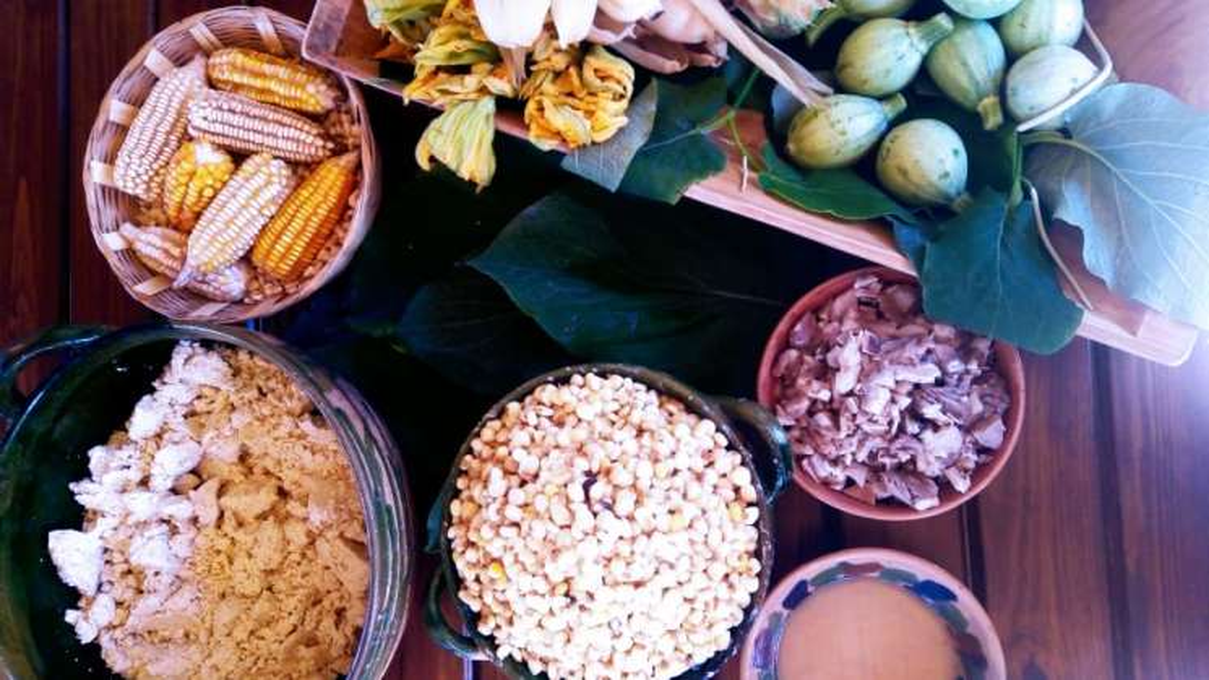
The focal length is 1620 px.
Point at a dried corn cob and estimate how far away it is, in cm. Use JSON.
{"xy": [257, 127], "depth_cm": 135.3}
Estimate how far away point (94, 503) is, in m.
1.312
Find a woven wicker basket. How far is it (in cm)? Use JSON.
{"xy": [127, 205], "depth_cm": 139.9}
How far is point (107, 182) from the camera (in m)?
1.373
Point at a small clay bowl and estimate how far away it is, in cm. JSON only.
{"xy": [886, 507], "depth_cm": 126.2}
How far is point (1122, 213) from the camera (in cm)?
114.3
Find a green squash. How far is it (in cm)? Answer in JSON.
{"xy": [839, 130], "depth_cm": 116.1}
